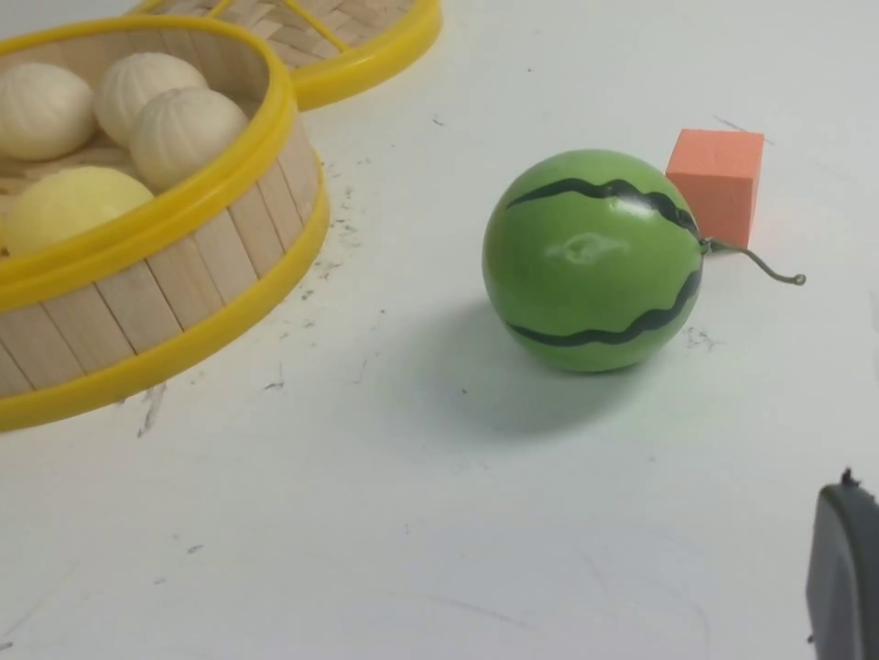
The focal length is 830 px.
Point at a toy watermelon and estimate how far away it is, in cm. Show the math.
Location: (592, 261)
Edge pixels: (579, 149), (671, 338)
Span in the image = sqrt((671 - 579)^2 + (338 - 149)^2) = 210 px
Physical span: about 6.8 cm
Distance = focal length * physical span / span in the image = 830 * 6.8 / 210 = 26.9 cm
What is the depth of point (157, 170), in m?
0.351
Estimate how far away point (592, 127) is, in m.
0.417
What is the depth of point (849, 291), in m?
0.313
